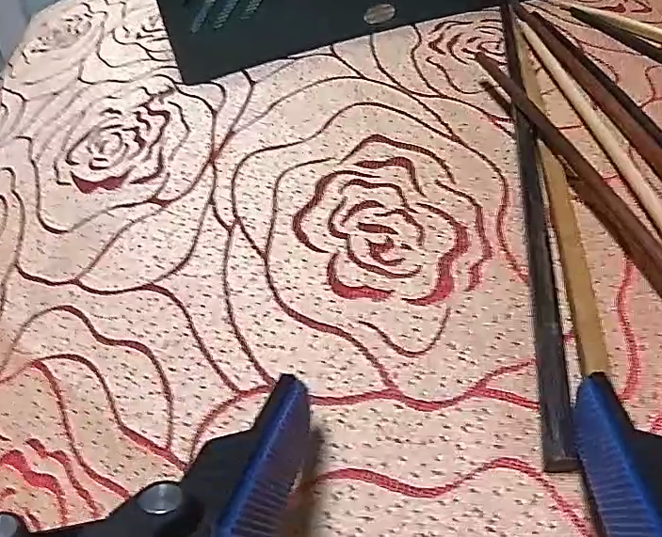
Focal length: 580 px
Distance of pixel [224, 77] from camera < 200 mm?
no
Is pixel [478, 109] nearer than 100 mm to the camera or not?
no
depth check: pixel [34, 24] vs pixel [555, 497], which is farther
pixel [34, 24]
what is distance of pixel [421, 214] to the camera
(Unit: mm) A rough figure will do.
about 180 mm
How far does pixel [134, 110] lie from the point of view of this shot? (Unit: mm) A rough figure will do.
about 268 mm
